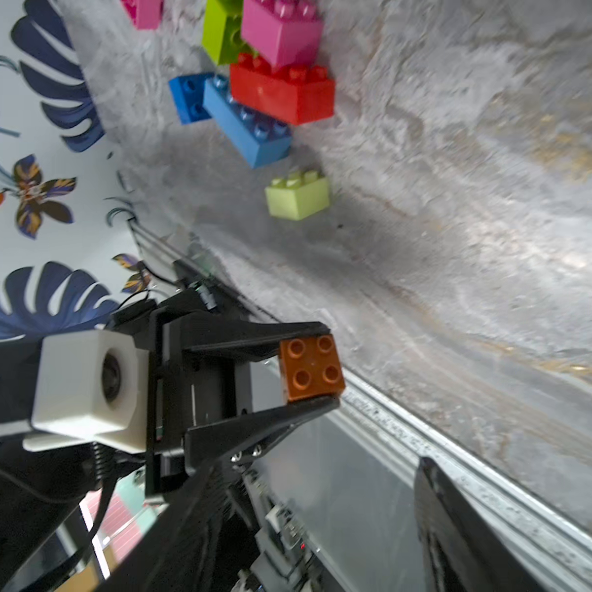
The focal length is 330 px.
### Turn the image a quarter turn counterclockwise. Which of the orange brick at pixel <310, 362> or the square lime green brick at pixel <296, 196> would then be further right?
the orange brick

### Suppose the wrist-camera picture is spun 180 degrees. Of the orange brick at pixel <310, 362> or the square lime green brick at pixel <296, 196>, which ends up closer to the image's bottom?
the square lime green brick

